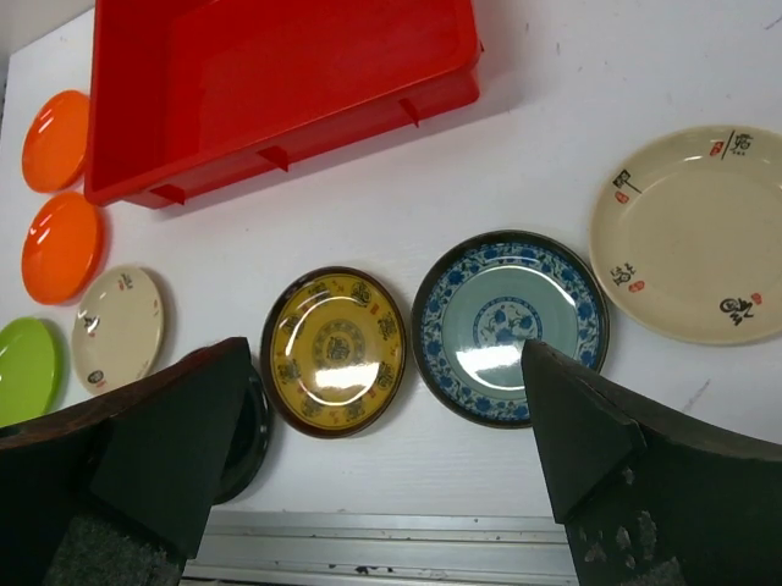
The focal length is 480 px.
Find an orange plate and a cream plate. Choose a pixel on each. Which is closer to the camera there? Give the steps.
Orange plate: pixel (55, 143), depth ≈ 66.5 cm
Cream plate: pixel (686, 238), depth ≈ 33.3 cm
Compare the depths: 33.3 < 66.5
Closer: cream plate
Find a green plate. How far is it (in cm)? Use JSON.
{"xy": [31, 365], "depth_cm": 60.7}
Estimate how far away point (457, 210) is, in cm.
41.3
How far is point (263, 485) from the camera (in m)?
0.45
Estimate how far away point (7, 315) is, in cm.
65.7
